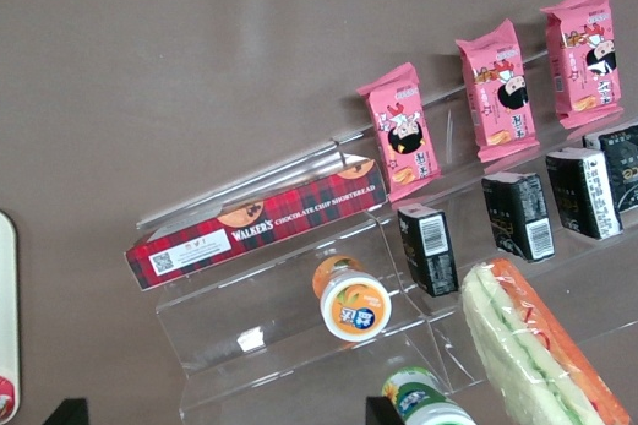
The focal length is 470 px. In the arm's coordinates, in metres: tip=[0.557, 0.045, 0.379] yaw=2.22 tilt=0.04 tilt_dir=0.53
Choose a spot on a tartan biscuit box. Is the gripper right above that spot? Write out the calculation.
Tartan biscuit box: pixel (256, 224)
Spot straight below the gripper: (253, 247)
Offset right in the image ≈ 0.004 m
Offset up in the image ≈ 0.021 m
Image right, in the arm's axes = (cos(yaw), sin(yaw)) = (cos(2.22), sin(2.22)) = (-0.605, 0.797)
Image up, in the arm's axes = (-sin(yaw), cos(yaw)) = (-0.797, -0.605)
Move = offset right * image right + offset up * image up = 0.004 * (-0.605, 0.797) + 0.021 * (-0.797, -0.605) = (-0.019, -0.010) m
Target = tip + move = (0.557, 0.045) + (-0.019, -0.010) = (0.538, 0.035) m
Length of the move = sqrt((-0.019)^2 + (-0.010)^2) = 0.021 m
Lined up (within 0.02 m)? 0.021 >= 0.02, so no
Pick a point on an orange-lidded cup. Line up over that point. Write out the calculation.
Orange-lidded cup: pixel (355, 300)
Spot straight below the gripper: (253, 247)
Offset right in the image ≈ 0.082 m
Offset up in the image ≈ -0.033 m
Image right, in the arm's axes = (cos(yaw), sin(yaw)) = (cos(2.22), sin(2.22)) = (-0.605, 0.797)
Image up, in the arm's axes = (-sin(yaw), cos(yaw)) = (-0.797, -0.605)
Move = offset right * image right + offset up * image up = 0.082 * (-0.605, 0.797) + (-0.033) * (-0.797, -0.605) = (-0.023, 0.085) m
Target = tip + move = (0.557, 0.045) + (-0.023, 0.085) = (0.534, 0.130) m
Length of the move = sqrt((-0.023)^2 + 0.085^2) = 0.088 m
Lined up to begin with (within 0.02 m)? 0.088 >= 0.02, so no
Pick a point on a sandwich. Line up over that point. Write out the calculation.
Sandwich: pixel (536, 360)
Spot straight below the gripper: (253, 247)
Offset right in the image ≈ 0.206 m
Offset up in the image ≈ -0.068 m
Image right, in the arm's axes = (cos(yaw), sin(yaw)) = (cos(2.22), sin(2.22)) = (-0.605, 0.797)
Image up, in the arm's axes = (-sin(yaw), cos(yaw)) = (-0.797, -0.605)
Move = offset right * image right + offset up * image up = 0.206 * (-0.605, 0.797) + (-0.068) * (-0.797, -0.605) = (-0.070, 0.205) m
Target = tip + move = (0.557, 0.045) + (-0.070, 0.205) = (0.487, 0.250) m
Length of the move = sqrt((-0.070)^2 + 0.205^2) = 0.217 m
Lined up to begin with (within 0.02 m)? 0.217 >= 0.02, so no
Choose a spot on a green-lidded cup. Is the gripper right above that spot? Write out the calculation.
Green-lidded cup: pixel (436, 420)
Spot straight below the gripper: (253, 247)
Offset right in the image ≈ 0.128 m
Offset up in the image ≈ -0.104 m
Image right, in the arm's axes = (cos(yaw), sin(yaw)) = (cos(2.22), sin(2.22)) = (-0.605, 0.797)
Image up, in the arm's axes = (-sin(yaw), cos(yaw)) = (-0.797, -0.605)
Move = offset right * image right + offset up * image up = 0.128 * (-0.605, 0.797) + (-0.104) * (-0.797, -0.605) = (0.005, 0.165) m
Target = tip + move = (0.557, 0.045) + (0.005, 0.165) = (0.562, 0.210) m
Length of the move = sqrt(0.005^2 + 0.165^2) = 0.165 m
Lined up (within 0.02 m)? 0.165 >= 0.02, so no
